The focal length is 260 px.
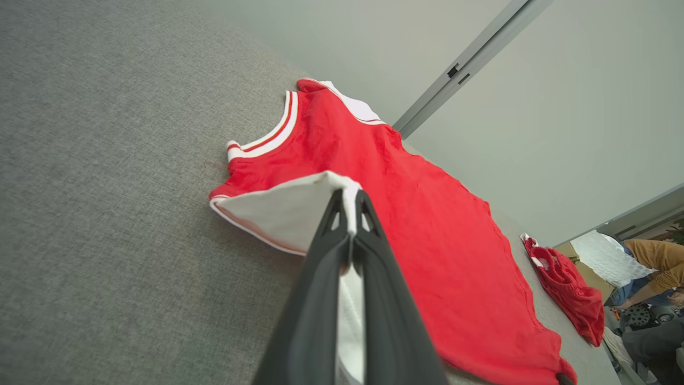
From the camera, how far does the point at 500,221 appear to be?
1.584 ft

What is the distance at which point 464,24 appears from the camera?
580 mm

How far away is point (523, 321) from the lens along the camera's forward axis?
1.002 feet

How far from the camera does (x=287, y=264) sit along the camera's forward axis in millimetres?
180

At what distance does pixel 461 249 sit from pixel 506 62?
55.7 cm

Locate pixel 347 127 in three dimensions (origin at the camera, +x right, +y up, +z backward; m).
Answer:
(0.007, 0.071, -0.306)

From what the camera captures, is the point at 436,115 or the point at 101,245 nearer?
the point at 101,245

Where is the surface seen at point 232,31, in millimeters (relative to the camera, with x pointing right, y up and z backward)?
(-137, 198, -325)

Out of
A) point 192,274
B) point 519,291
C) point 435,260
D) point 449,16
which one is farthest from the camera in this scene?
point 449,16

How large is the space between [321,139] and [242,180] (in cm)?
9.7

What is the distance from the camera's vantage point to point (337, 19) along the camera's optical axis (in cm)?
58.2

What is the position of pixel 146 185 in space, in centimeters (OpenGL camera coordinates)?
(-11.5, 0.2, -15.4)

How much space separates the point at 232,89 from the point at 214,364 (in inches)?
8.73

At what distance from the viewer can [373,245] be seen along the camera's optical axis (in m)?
0.082

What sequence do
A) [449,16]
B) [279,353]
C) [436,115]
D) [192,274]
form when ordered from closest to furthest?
[279,353] < [192,274] < [449,16] < [436,115]

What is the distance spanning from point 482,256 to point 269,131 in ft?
0.984

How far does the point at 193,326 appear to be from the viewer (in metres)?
0.133

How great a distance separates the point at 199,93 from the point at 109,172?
0.343 ft

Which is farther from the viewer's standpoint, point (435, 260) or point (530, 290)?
point (530, 290)

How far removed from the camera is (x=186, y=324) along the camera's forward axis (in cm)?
13.2

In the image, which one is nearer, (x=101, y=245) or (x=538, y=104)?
(x=101, y=245)

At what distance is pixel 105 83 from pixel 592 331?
68.8 cm

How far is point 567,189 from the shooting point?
2.906 ft
